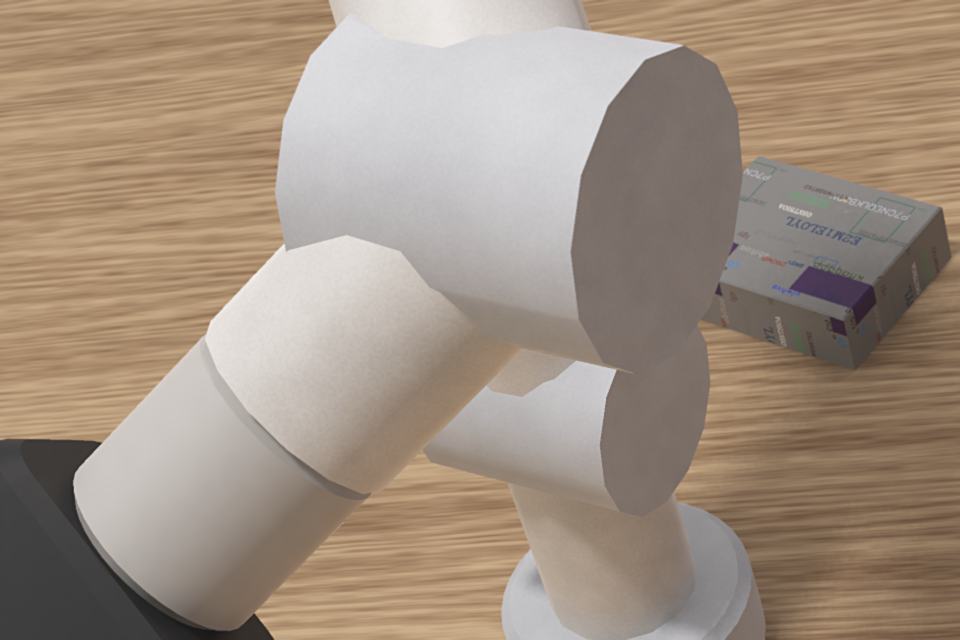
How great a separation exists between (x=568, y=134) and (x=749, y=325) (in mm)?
559

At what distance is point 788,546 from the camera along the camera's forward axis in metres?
1.012

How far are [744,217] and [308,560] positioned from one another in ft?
0.739

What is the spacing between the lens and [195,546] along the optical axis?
59.2cm

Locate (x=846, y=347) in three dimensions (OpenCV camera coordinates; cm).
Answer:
(14.2, 1.1, 106.5)

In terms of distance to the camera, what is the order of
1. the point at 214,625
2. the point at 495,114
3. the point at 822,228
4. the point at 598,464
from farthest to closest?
the point at 822,228, the point at 598,464, the point at 214,625, the point at 495,114

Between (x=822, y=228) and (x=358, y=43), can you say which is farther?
(x=822, y=228)

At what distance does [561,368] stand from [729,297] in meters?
0.237

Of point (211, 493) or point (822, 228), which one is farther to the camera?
point (822, 228)

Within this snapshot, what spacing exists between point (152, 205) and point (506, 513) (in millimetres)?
296

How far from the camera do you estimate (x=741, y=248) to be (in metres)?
1.101

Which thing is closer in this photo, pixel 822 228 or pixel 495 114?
pixel 495 114

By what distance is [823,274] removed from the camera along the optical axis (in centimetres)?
107.7

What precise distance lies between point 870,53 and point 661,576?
0.368 m

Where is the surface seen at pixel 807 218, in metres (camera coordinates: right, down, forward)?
(0.132, -0.041, 1.105)

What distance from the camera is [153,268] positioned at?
1.239 m

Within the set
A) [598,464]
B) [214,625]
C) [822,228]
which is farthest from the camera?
[822,228]

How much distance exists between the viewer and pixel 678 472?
910 millimetres

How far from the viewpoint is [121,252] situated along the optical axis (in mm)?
1254

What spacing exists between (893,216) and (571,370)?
0.874 feet

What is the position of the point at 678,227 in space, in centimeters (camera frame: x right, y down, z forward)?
(4.2, -2.0, 57.9)

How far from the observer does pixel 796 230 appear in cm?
110.1

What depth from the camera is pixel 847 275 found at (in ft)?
3.520
